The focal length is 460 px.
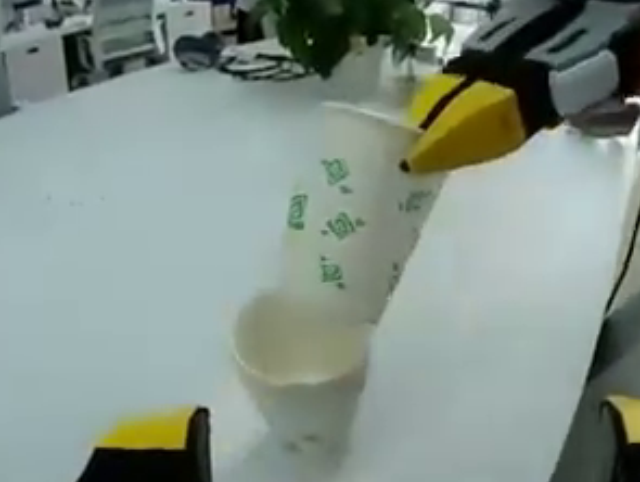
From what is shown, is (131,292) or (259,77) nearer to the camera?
(131,292)

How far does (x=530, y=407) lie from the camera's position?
297 millimetres

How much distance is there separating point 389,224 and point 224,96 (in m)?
0.821

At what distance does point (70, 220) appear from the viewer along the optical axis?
20.54 inches

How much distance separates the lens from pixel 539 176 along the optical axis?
59.8 cm

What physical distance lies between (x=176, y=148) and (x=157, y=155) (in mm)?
37

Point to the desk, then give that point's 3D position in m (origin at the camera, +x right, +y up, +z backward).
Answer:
(22, 263), at (-0.344, -0.035, -0.446)

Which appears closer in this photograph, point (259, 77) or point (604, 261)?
point (604, 261)

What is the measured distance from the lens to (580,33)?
16.4 cm

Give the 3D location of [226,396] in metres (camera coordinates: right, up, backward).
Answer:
(-0.072, -0.114, -0.323)

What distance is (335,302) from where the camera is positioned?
20.7 cm

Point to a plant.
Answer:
(341, 5)

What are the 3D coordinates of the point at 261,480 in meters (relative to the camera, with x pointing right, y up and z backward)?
(-0.043, -0.154, -0.266)

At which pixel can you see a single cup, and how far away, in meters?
(302, 365), 0.251 meters

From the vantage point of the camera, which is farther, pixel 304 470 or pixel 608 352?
pixel 608 352

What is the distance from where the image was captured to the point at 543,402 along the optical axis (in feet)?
0.979

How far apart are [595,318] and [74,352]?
46.4cm

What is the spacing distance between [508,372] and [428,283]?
12.3 centimetres

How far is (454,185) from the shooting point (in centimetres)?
58.2

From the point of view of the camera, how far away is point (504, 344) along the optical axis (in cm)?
35.1
